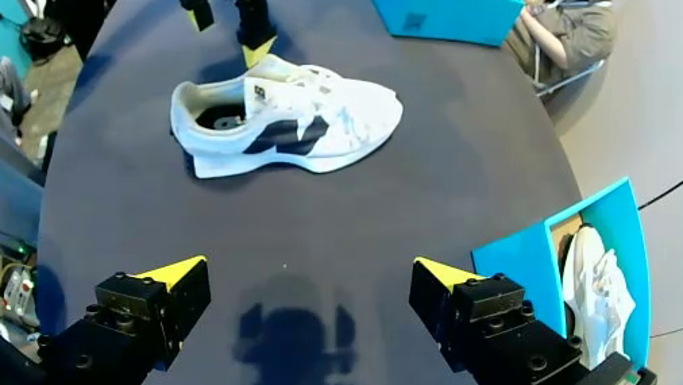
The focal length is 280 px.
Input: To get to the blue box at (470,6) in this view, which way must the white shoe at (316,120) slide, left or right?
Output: right
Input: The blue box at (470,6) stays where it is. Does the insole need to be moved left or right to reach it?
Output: right
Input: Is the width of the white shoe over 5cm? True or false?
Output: true
